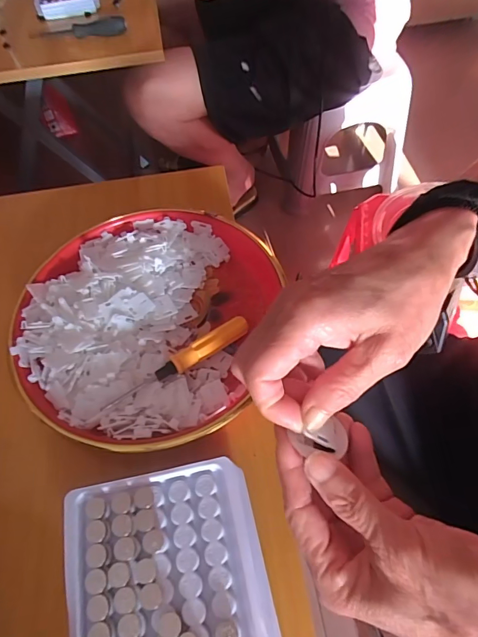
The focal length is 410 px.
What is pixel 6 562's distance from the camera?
0.27 m

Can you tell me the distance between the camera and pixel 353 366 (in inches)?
7.82

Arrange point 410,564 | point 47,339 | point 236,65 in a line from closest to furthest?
point 410,564, point 47,339, point 236,65

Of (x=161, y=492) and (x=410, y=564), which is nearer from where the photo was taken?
(x=410, y=564)

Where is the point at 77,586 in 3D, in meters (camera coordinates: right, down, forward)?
(-0.083, 0.138, 0.212)

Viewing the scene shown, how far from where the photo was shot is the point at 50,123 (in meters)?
1.19

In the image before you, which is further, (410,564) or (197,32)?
(197,32)

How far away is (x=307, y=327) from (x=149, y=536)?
14.3cm

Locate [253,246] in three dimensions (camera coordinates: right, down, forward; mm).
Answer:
(13, -64, 366)

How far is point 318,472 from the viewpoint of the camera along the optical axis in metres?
0.20

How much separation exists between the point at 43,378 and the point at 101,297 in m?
0.08

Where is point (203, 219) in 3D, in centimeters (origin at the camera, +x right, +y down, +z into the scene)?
(-3.3, -9.1, 38.1)

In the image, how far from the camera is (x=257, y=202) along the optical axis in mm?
1072

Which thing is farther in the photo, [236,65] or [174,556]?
[236,65]

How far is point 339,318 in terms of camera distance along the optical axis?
0.620 feet

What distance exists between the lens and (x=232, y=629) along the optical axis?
204 millimetres

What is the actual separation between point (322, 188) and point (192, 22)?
46.4 cm

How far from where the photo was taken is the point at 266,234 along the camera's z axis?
107.1 cm

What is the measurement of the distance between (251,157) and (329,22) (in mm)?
541

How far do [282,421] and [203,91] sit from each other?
62.0 centimetres

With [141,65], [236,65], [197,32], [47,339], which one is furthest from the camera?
[197,32]

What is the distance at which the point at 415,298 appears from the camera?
0.637 feet

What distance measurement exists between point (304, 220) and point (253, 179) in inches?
6.67
